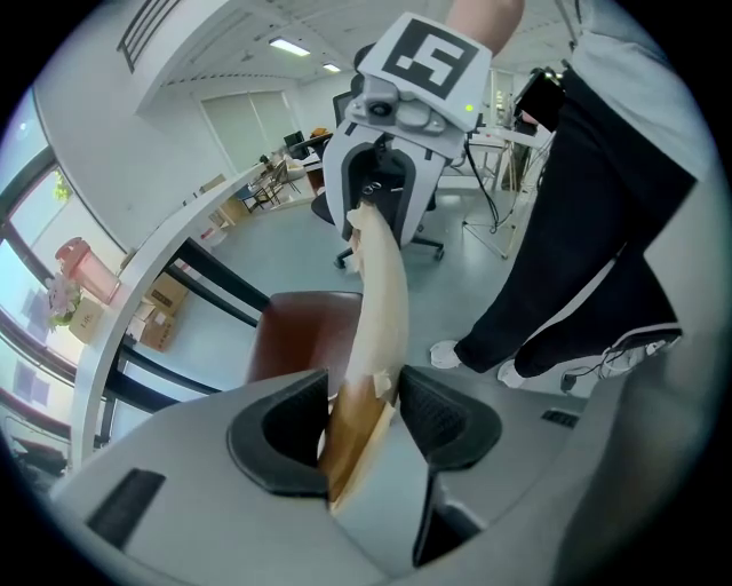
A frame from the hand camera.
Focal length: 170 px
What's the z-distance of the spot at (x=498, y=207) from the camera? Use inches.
approximately 46.5 in
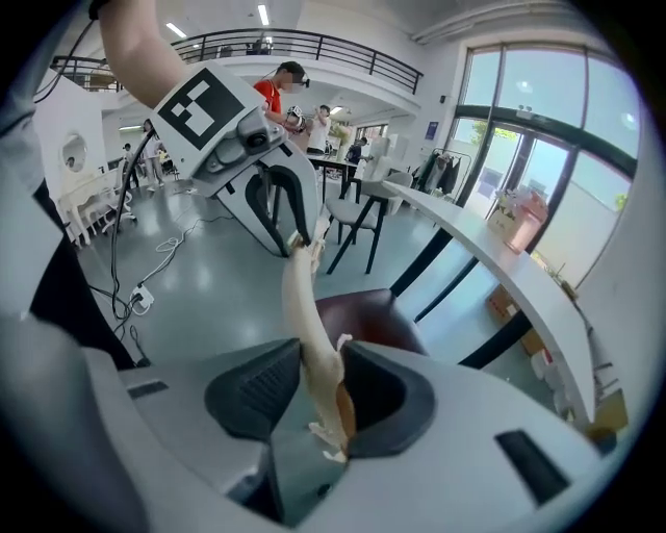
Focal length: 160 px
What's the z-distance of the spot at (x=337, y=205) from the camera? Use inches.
approximately 44.8 in
